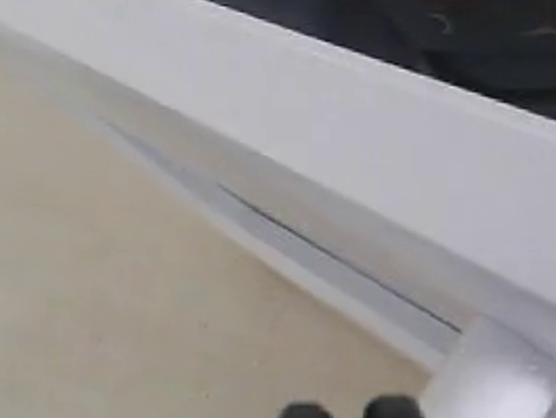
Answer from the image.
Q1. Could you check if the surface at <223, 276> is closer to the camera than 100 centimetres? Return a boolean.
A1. true

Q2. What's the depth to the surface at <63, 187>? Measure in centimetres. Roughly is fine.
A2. about 74 centimetres

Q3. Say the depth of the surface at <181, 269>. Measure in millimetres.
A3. about 621 millimetres

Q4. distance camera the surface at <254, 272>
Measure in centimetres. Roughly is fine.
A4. about 58 centimetres

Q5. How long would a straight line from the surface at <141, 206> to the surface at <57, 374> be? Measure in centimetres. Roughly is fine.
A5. about 12 centimetres

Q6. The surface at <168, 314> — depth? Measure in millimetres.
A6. about 607 millimetres

